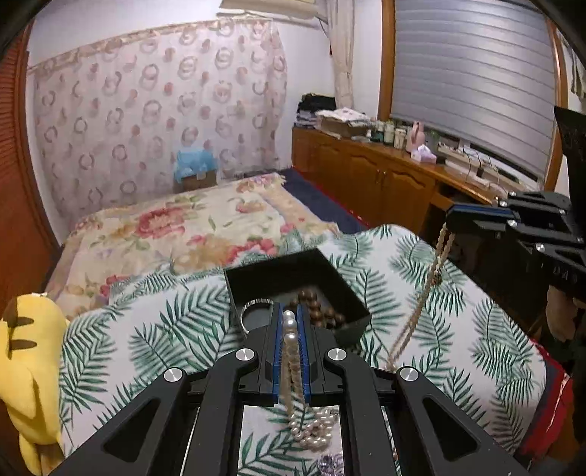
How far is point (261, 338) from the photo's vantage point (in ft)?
0.295

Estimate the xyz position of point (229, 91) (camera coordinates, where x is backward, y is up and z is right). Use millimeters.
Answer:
(-1658, 1268, -541)

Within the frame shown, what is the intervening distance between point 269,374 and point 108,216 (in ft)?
4.503

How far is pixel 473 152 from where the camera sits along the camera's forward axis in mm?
1161

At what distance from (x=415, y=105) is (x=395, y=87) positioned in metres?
0.243

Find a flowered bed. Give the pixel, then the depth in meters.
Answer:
[185, 229], 0.958 meters

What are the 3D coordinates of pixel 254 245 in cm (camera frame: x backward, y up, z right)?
(-84.7, -2.9, -14.2)

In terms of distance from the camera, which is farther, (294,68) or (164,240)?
(294,68)

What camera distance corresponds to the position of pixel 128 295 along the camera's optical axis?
56.5 cm

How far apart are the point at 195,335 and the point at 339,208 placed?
1.001 m

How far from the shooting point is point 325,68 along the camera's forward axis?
74.91 inches

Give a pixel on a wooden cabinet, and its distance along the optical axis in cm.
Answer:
(385, 180), 141.7 cm

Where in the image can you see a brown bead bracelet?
(317, 301)

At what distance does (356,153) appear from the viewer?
5.183ft

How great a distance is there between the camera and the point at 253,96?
1768mm

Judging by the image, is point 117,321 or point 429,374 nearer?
point 429,374

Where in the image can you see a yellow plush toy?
(23, 372)

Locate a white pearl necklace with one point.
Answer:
(291, 335)

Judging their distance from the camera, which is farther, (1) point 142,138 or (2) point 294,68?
(2) point 294,68

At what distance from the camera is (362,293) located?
32.0 centimetres

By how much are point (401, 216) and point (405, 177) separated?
0.258 metres

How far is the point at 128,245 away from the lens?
2.728ft

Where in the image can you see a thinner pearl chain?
(431,282)
